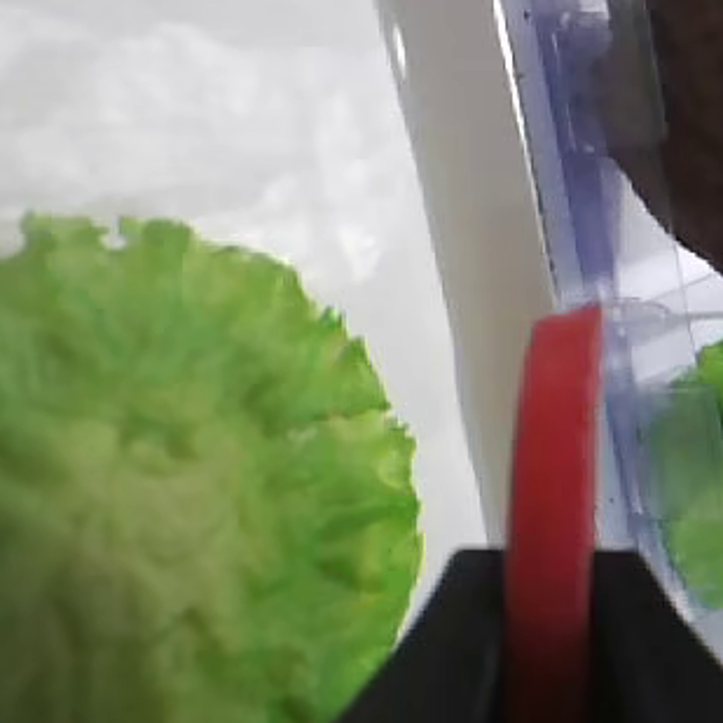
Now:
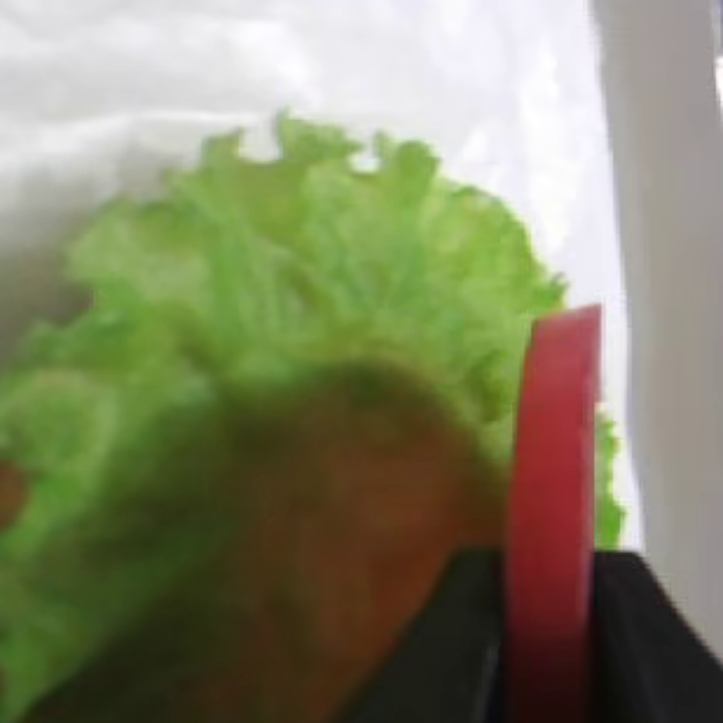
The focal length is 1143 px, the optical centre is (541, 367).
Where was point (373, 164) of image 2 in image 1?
[121, 242]
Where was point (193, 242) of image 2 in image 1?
out of view
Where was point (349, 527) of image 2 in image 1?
[127, 536]
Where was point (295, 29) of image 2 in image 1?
[75, 126]
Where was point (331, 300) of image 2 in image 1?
[89, 356]
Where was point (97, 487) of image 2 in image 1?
out of view
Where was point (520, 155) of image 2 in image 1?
[323, 198]
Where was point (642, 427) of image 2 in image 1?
[480, 418]
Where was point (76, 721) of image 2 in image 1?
out of view
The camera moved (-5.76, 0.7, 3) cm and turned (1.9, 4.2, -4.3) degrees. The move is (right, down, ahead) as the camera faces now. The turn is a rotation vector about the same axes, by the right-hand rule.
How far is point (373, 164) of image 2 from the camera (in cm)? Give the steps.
Same point in image 1: (121, 242)
Lens distortion: small
With the camera's turn undone = (121, 242) rotated by (-1.9, -4.2, 4.3) degrees = (34, 242)
Disparity in x = 34 - 373 = -339 px
Pixels from centre = 34 - 541 = -507 px
Depth = (focal length * move right - pixels from centre * move ahead) / disparity = (1143 * (-5.76) - (-507) * 3) / (-339) = (-6583.68 - (-1521)) / (-339) = -5062.68 / (-339) = 14.9 cm
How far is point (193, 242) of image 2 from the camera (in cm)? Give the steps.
Same point in image 1: out of view, so can't triangulate
Depth by eye: about 12.6 cm
